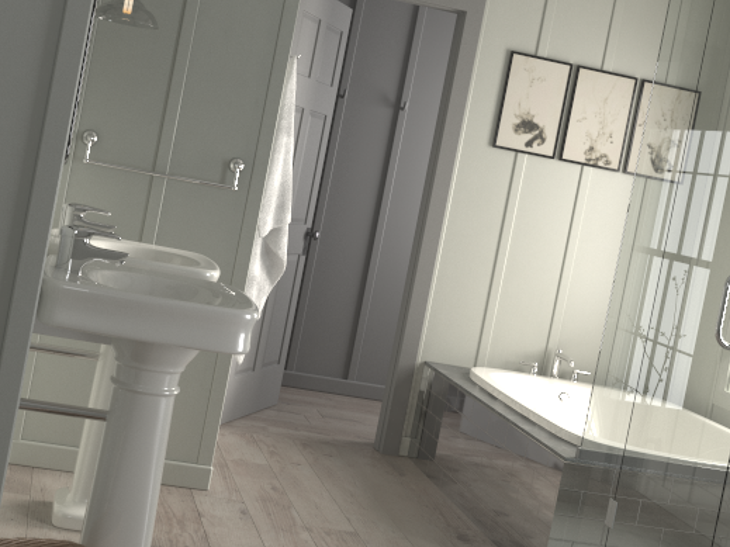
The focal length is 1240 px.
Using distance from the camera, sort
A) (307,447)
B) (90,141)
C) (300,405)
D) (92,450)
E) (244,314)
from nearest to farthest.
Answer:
(244,314), (92,450), (90,141), (307,447), (300,405)

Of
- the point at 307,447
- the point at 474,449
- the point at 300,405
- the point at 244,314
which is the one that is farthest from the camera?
the point at 300,405

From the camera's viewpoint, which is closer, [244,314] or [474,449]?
[244,314]

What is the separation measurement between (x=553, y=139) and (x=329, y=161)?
1.54 m

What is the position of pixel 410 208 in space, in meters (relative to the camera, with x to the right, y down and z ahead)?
(0.26, -0.38, 7.18)

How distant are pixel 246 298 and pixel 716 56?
5.47 feet

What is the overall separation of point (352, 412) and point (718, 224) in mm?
3383

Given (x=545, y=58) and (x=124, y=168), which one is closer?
(x=124, y=168)

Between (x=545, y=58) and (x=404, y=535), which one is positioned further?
(x=545, y=58)

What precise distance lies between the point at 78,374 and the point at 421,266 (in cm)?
190

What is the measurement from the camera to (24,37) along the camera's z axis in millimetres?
2668

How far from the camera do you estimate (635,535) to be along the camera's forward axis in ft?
12.7

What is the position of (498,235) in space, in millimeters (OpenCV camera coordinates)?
(632, -183, 5941)

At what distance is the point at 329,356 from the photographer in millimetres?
7176

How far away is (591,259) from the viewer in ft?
19.9

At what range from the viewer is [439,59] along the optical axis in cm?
711

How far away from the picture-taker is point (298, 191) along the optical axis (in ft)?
20.3

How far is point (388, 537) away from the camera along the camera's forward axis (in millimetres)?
4581

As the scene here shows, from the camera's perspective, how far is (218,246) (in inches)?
181

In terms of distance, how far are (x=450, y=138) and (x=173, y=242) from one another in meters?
1.74

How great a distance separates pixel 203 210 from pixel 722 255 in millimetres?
1884

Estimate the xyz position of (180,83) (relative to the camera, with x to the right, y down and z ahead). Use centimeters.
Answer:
(-67, -69, 448)

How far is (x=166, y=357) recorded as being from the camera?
315cm
